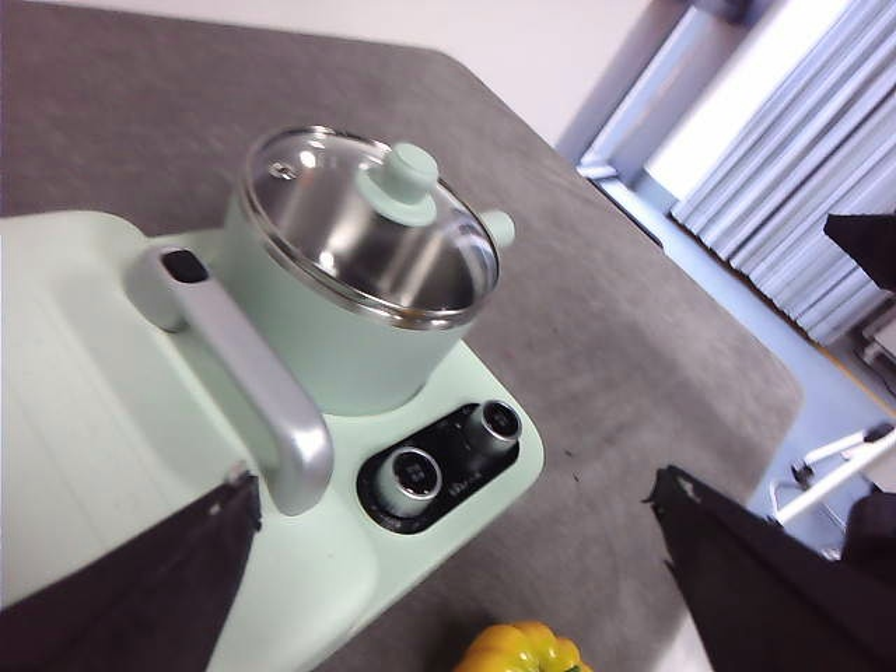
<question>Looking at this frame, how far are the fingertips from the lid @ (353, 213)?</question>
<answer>approx. 24.1 centimeters</answer>
